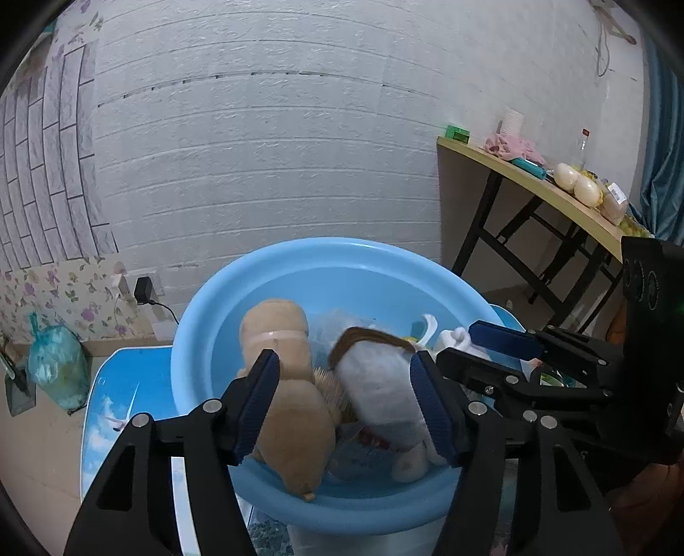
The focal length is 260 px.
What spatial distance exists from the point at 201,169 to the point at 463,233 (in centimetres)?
86.7

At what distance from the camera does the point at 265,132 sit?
493 millimetres

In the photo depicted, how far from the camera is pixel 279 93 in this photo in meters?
0.441

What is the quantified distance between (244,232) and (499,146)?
2.330 feet

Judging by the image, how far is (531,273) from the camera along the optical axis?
56.3 centimetres

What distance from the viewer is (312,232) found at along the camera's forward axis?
707 mm

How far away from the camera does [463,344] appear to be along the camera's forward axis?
7.11 inches

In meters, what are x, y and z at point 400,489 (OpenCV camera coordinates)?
(0.032, 0.116, 0.115)

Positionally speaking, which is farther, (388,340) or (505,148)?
(505,148)

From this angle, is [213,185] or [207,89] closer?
[207,89]

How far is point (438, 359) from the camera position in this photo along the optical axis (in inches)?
5.65

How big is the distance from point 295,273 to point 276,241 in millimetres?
463

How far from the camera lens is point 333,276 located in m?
0.275

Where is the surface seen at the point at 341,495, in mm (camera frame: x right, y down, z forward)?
(-1, 114, 109)

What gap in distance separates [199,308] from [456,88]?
778mm

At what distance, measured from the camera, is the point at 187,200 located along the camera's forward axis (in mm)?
527

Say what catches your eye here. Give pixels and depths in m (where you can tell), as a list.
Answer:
- light blue basin (201, 325): 0.168 m
- white brick-pattern wall (278, 150): 0.531 m
- teal bag (56, 368)
- wooden folding table (535, 188): 0.380 m
- tan plush toy (291, 377): 0.134 m
- blue patterned table (128, 385): 0.192 m

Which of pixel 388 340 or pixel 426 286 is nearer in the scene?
pixel 388 340
